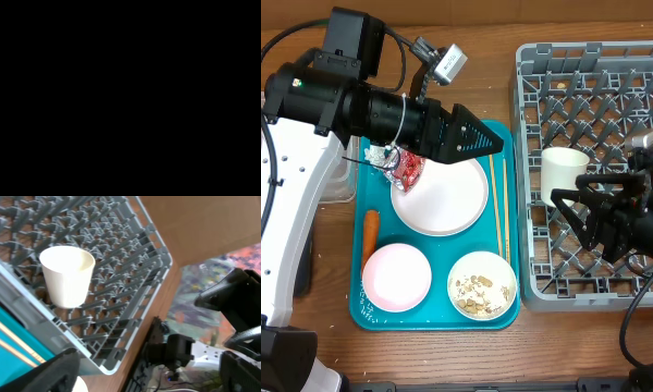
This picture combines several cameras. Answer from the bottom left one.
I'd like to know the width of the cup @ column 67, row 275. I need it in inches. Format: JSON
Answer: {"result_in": 2.9}
